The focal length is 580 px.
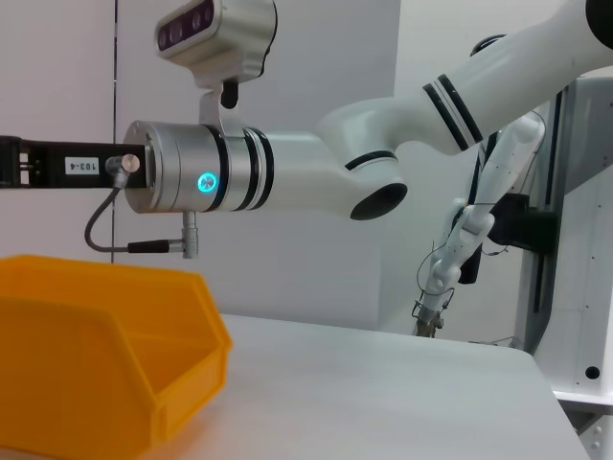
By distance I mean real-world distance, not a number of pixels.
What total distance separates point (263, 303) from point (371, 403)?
0.32 m

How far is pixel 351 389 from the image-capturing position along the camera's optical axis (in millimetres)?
578

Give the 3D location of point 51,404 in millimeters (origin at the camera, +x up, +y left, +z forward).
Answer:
(-119, 171, 406)

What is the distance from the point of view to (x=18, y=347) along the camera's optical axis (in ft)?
1.32

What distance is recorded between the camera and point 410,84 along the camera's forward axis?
2.21m

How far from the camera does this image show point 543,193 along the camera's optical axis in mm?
1961

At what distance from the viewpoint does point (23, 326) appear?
0.40 m

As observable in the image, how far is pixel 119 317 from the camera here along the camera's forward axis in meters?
0.52

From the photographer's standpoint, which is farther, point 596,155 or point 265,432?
point 596,155

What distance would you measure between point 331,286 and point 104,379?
1.512ft

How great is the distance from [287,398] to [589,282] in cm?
162.0

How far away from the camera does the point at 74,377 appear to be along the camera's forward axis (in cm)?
39.6

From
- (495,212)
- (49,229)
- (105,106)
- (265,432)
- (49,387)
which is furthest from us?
(495,212)

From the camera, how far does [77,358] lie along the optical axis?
15.45 inches

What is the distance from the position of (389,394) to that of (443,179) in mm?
1750

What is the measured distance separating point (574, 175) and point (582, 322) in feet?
1.55

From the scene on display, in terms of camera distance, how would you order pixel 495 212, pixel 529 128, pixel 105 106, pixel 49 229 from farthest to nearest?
pixel 495 212
pixel 529 128
pixel 105 106
pixel 49 229

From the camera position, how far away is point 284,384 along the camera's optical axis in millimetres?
580

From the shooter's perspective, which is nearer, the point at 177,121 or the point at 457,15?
the point at 177,121

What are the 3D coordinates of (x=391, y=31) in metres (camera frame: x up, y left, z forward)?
(0.265, -0.119, 0.771)

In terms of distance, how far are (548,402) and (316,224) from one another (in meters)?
0.37

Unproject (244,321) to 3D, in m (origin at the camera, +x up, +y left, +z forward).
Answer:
(-0.121, 0.076, 0.795)

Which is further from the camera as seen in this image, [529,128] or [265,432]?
[529,128]
